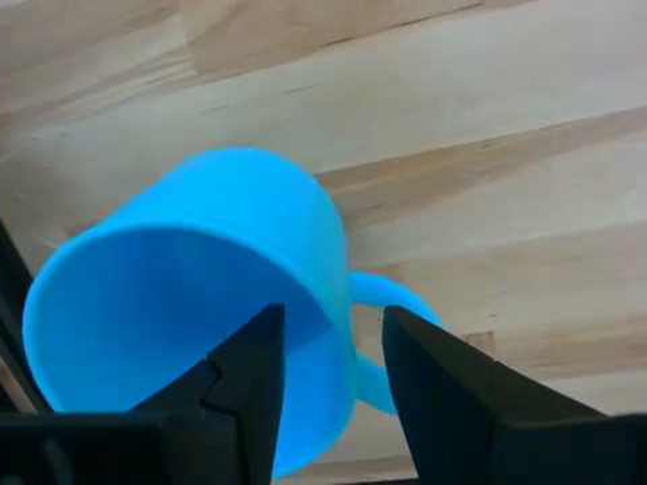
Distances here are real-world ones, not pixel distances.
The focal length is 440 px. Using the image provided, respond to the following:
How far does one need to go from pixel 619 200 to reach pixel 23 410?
13.69 inches

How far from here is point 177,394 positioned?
6.1 cm

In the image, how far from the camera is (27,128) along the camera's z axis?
193mm

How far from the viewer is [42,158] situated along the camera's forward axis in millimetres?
199

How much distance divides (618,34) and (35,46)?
0.754ft

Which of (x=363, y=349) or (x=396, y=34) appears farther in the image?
(x=363, y=349)

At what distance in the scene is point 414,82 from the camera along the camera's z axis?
0.582 ft

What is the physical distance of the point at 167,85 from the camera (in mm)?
182

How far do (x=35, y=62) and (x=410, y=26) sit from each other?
157mm

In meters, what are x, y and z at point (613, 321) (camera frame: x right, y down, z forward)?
(0.143, 0.039, 0.224)

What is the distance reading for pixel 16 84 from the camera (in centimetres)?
18.4

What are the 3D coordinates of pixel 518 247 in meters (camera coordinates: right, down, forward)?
(0.090, 0.002, 0.208)

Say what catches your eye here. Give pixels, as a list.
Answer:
- blue mug (209,291)

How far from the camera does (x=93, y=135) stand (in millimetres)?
193

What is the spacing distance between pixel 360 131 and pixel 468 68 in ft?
0.156

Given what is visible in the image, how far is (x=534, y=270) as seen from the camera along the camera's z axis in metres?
0.213
